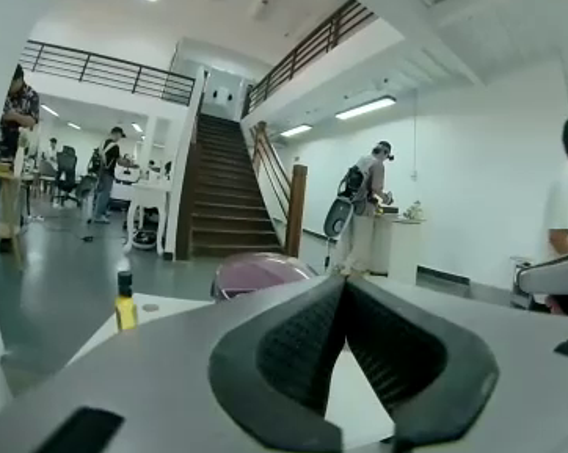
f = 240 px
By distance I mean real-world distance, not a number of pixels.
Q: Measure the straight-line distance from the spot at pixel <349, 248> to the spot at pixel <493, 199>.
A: 1.69 meters
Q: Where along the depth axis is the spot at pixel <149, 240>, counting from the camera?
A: 2.94 meters
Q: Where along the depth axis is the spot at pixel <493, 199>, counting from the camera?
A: 1.90 meters
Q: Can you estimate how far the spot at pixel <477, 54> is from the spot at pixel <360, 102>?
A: 2.11 meters
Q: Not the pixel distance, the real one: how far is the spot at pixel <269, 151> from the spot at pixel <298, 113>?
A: 0.91 meters
